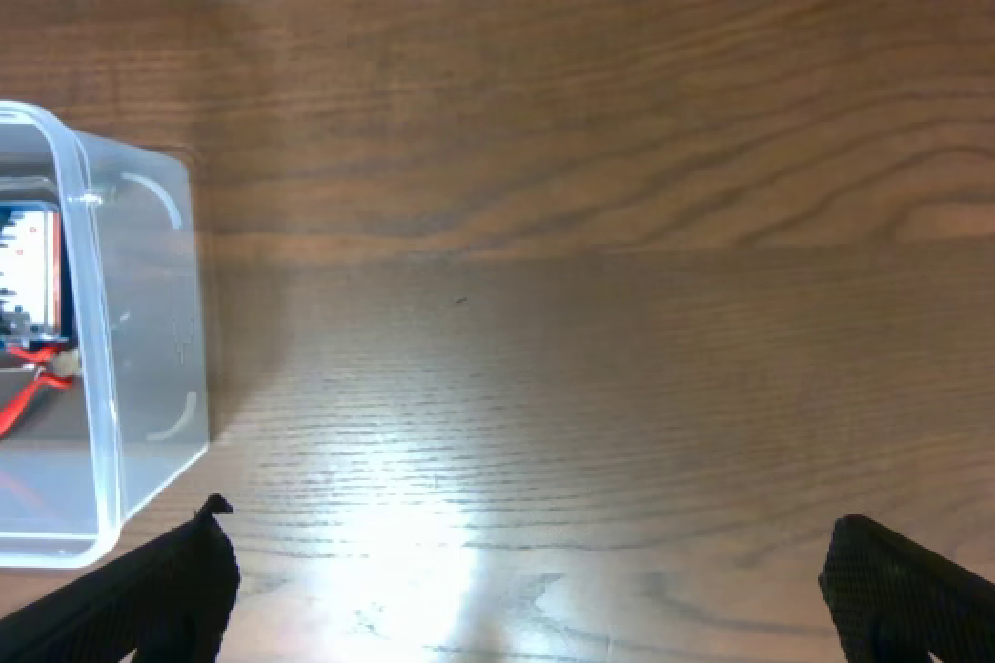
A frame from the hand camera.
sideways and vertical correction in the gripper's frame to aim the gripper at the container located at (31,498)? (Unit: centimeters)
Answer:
The in-plane displacement from the gripper axis to the container located at (31,498) amounts to 28.8cm to the left and 16.1cm down.
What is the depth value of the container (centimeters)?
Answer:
The range from the camera to the container is 35.6cm.
